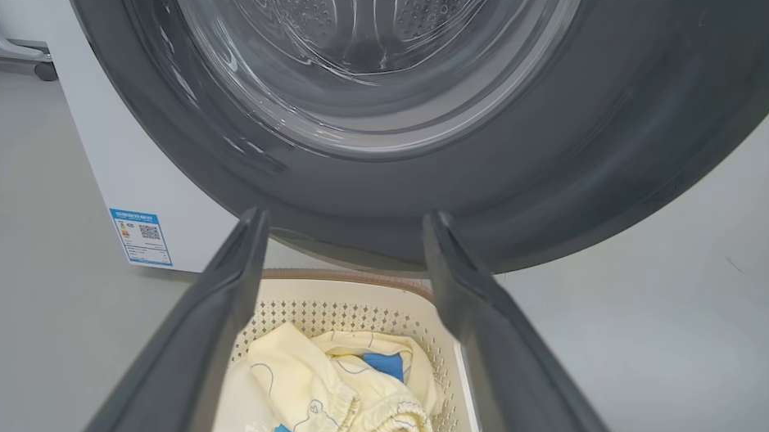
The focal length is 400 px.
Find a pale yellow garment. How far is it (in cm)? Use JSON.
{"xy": [354, 413], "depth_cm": 36.3}
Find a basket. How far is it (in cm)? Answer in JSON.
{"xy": [328, 300], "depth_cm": 47.1}
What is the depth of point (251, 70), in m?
0.392
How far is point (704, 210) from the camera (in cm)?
81.7
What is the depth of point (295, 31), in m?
0.395
